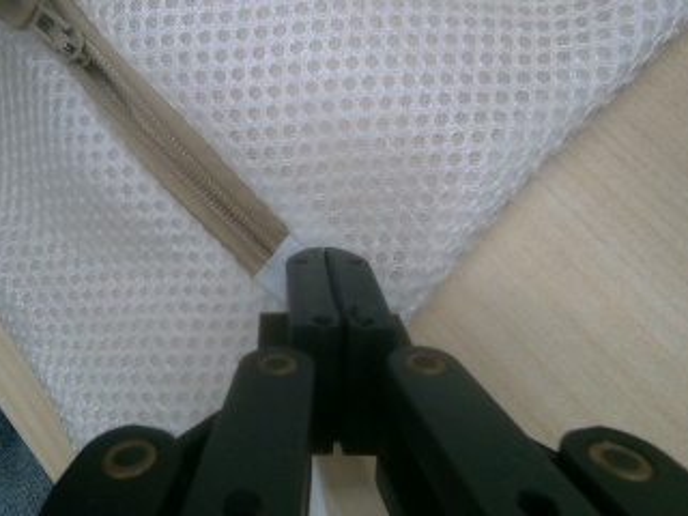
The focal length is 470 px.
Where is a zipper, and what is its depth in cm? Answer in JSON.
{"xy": [181, 162], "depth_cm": 11.4}
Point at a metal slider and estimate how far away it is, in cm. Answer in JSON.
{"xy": [63, 37], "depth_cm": 11.7}
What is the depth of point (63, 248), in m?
0.12
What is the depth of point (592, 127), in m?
0.10
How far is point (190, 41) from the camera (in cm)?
11.5
